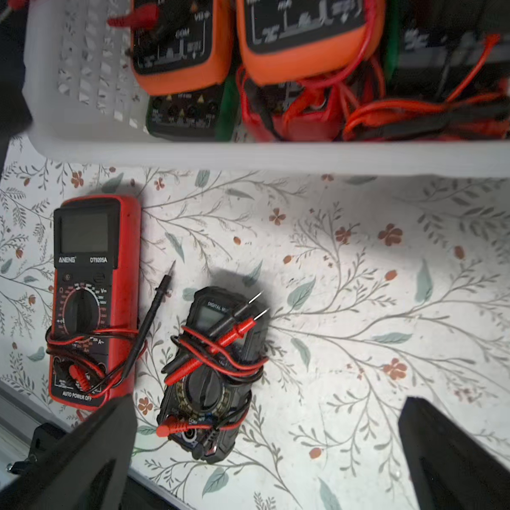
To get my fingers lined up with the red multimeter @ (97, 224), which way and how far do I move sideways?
left by 16.7cm
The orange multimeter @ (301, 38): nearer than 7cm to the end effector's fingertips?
no
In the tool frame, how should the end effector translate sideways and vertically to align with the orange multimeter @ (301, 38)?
right by 1.5cm, up by 11.5cm
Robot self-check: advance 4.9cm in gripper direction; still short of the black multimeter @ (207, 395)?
yes
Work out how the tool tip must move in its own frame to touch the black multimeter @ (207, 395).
left by 5.2cm, down by 11.3cm, forward by 9.4cm
